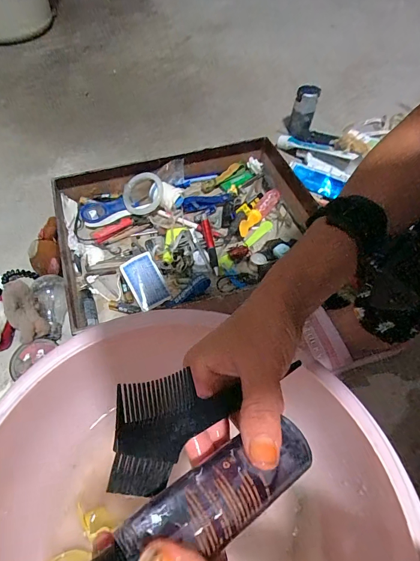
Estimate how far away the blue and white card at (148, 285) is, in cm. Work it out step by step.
Endpoints: (132, 257), (158, 306)
Real size ≈ 8.8 cm
Size in the image = sqrt((158 - 132)^2 + (306 - 257)^2) = 55 px
Focal length ≈ 340 px
Distance = focal length * real size / size in the image = 340 * 8.8 / 55 = 54.4 cm
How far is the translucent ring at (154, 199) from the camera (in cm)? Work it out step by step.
Endpoints: (143, 172), (142, 216)
Real size ≈ 7.9 cm
Size in the image = sqrt((143 - 142)^2 + (216 - 172)^2) = 44 px
Distance = focal length * real size / size in the image = 340 * 7.9 / 44 = 61.0 cm
